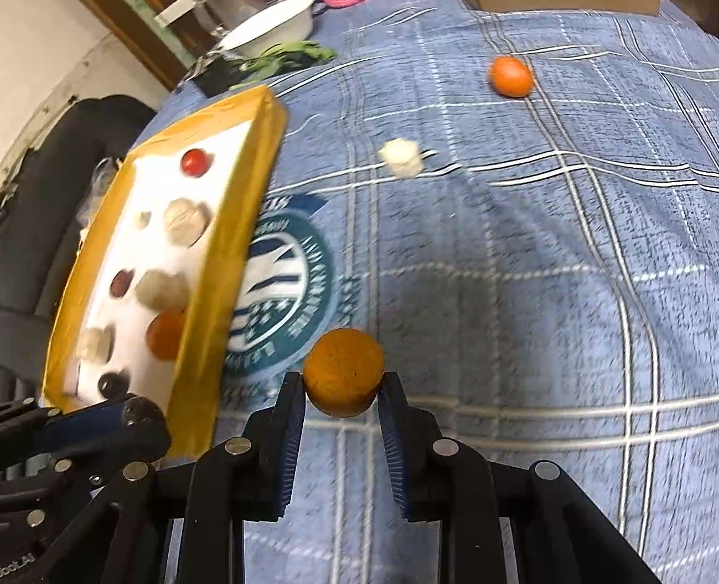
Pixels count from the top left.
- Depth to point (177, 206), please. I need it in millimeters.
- Its depth is about 245 millimeters.
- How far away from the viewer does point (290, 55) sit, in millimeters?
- The depth is 303 millimeters.
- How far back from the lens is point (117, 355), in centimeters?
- 24.7 centimeters or so.
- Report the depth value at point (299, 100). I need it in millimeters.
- The camera is 292 millimeters from point (299, 100).
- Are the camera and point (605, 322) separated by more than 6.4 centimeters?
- Yes.
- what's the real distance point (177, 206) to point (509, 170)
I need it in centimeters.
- It's about 24.9 centimeters.
